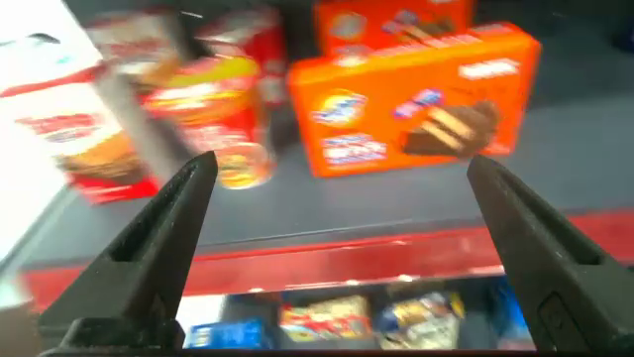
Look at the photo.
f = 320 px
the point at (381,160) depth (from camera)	29 centimetres
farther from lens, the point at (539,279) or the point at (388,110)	the point at (388,110)
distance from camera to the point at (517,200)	10 centimetres
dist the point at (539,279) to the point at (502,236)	2 centimetres
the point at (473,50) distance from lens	23 centimetres
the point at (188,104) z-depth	25 centimetres
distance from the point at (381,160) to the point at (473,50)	11 centimetres
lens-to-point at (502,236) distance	10 centimetres
